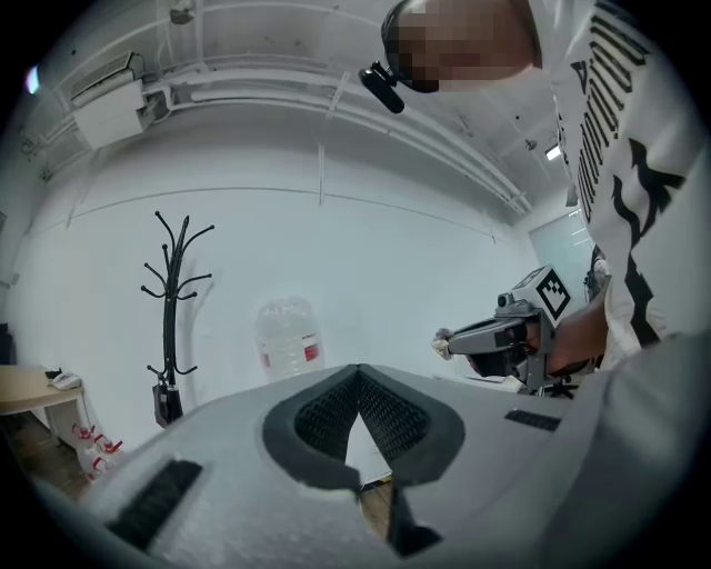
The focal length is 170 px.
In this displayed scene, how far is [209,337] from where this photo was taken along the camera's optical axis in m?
0.710

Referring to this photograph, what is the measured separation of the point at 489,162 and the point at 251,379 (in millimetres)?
3077

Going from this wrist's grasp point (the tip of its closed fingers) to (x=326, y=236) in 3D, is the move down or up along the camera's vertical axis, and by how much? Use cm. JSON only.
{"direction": "up", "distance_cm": 37.9}

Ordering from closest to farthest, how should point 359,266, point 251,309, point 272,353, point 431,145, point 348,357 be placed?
point 272,353 < point 251,309 < point 348,357 < point 359,266 < point 431,145

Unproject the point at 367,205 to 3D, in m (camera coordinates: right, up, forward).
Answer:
(0.091, 0.651, 1.304)

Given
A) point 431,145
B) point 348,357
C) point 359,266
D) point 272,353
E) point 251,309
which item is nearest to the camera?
point 272,353

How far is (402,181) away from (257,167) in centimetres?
136.5

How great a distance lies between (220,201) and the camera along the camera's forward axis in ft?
2.938

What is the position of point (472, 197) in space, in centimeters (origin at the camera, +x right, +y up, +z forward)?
(179.6, 133.8, 211.1)

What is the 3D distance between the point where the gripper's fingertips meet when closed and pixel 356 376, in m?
0.017

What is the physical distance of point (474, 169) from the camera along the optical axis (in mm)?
1570

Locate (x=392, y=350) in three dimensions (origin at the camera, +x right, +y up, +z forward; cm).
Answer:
(24.5, -44.7, 106.5)

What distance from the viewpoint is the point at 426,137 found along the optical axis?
1264mm

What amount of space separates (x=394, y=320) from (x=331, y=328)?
443 mm

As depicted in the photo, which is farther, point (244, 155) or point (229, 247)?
point (244, 155)

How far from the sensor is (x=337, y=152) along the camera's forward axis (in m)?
1.353

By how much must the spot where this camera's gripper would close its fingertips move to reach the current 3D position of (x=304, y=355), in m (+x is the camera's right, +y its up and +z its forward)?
(-0.218, -0.239, 0.533)

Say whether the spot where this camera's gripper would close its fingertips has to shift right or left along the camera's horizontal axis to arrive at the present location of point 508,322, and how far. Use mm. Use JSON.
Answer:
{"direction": "right", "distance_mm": 191}

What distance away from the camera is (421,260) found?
1356mm

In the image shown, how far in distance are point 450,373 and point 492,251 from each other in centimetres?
179.8

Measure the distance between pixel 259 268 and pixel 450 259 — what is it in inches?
63.59

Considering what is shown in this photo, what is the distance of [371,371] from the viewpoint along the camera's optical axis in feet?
0.312

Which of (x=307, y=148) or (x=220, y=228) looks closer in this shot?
(x=220, y=228)

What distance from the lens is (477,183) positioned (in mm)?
2325

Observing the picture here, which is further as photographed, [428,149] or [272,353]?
[428,149]

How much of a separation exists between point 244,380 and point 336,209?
4.103 ft

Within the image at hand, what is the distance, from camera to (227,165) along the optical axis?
96.4 cm
